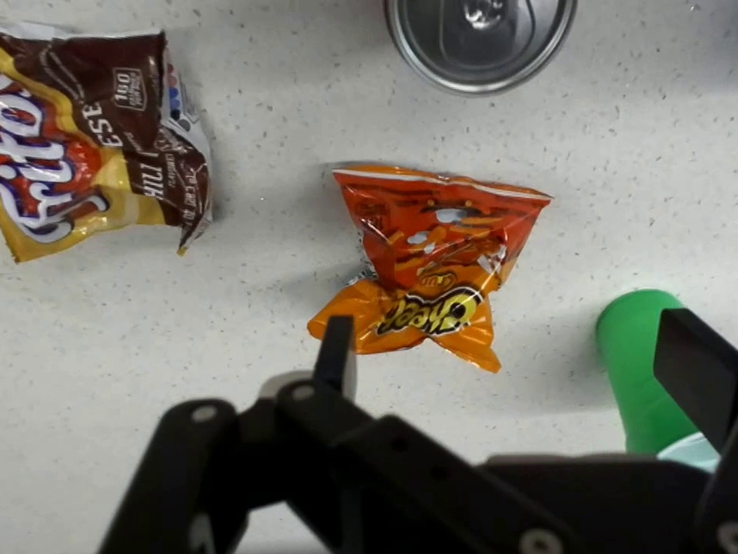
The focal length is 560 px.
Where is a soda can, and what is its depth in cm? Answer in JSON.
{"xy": [480, 38], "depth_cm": 16.5}
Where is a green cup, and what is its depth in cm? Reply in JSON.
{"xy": [638, 369], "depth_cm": 32.1}
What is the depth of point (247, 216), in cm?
31.8
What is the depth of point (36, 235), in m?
0.28
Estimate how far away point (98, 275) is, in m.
0.34
